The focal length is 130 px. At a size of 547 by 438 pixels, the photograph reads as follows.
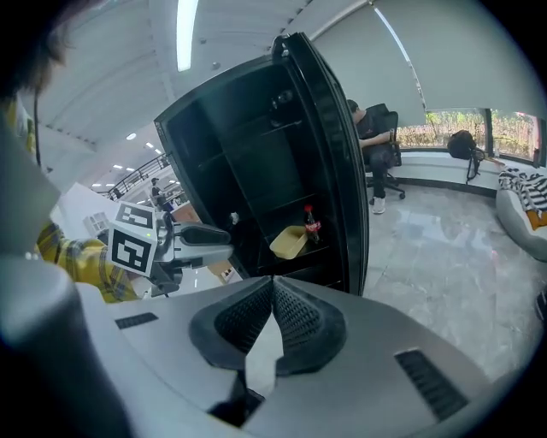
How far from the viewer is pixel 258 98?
0.257 metres

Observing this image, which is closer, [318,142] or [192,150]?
[318,142]

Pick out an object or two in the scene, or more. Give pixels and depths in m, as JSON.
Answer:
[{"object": "small dark bottle", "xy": [312, 225], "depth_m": 0.443}]

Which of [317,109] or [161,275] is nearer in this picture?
[161,275]

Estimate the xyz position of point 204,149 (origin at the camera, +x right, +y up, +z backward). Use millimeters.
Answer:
(-216, 204, -341)

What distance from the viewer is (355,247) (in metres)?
0.313

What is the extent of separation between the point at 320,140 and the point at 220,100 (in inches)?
9.95

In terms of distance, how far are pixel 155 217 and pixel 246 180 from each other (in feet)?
1.277

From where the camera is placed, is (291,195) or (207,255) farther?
(291,195)

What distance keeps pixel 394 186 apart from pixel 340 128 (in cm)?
152.3

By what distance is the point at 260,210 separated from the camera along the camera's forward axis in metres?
0.576

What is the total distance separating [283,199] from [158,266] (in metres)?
0.492

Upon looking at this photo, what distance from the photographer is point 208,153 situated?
355 millimetres

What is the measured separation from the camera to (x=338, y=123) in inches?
7.47

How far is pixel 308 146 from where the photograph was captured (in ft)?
0.939

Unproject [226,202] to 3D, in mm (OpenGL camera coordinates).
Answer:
(-160, 45, -409)

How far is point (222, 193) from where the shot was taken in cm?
39.8

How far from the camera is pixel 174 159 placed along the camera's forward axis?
25.2 cm
